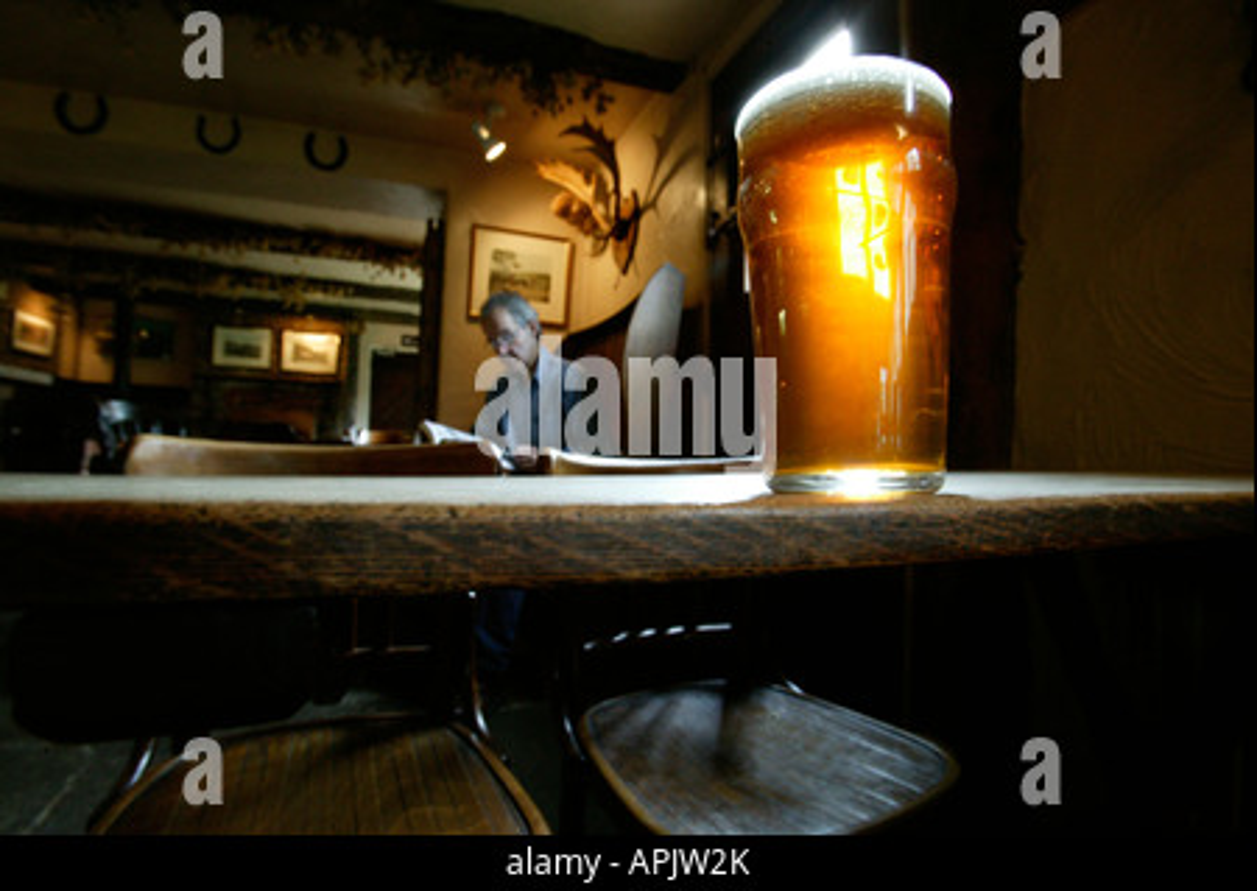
- How long is the chair seat located at (339, 789) in actual size? Answer in a sentence.
- Based on the photo, the length of the chair seat located at (339, 789) is estimated at 38.6 centimeters.
